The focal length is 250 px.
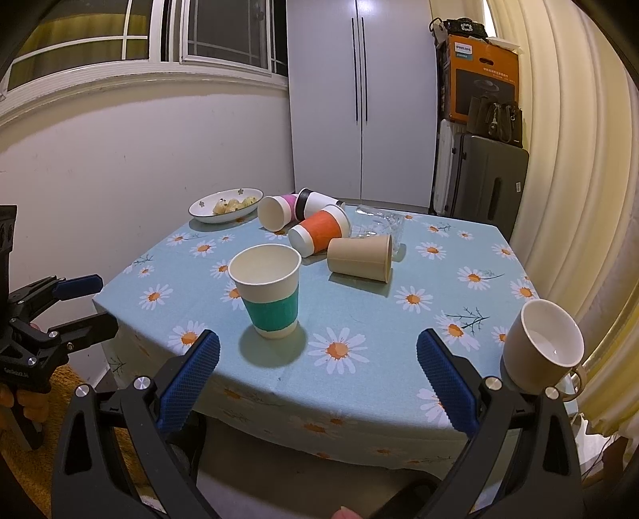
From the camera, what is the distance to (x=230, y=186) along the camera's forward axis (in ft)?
3.724

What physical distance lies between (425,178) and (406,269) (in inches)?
54.35

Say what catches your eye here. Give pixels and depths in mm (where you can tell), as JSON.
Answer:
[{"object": "clear glass", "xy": [379, 227]}, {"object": "beige mug", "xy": [540, 345]}, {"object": "teal-banded paper cup", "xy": [270, 292], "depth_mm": 226}]

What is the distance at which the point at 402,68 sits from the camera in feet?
3.601

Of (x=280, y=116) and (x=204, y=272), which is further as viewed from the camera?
(x=280, y=116)

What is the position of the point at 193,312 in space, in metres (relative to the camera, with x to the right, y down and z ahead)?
(-0.173, 0.067, 0.312)

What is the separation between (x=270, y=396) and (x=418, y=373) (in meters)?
0.153

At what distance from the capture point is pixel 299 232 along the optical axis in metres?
0.386

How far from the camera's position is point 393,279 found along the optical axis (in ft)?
1.178

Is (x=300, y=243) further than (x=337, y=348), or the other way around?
(x=300, y=243)

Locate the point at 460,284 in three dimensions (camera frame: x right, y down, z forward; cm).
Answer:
(22.6, 3.0, 33.7)

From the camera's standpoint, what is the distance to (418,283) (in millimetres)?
346

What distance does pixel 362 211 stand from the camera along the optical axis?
16.29 inches

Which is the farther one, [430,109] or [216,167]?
[430,109]

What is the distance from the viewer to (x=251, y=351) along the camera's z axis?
258 mm

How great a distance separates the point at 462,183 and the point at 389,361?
1130 millimetres

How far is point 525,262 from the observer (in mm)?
885

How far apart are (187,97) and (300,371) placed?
1029 mm
